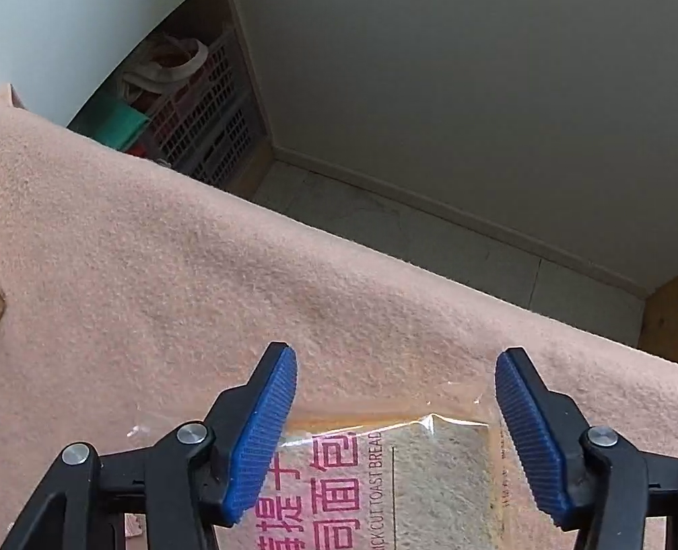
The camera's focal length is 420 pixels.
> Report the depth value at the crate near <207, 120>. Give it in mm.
676 millimetres
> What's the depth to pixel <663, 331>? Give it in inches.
25.6 inches
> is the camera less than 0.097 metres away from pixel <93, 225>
no
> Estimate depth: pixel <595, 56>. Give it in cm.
39.0 centimetres
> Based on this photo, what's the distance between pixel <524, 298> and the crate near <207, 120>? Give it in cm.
71.2 centimetres
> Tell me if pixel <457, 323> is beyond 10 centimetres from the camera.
yes
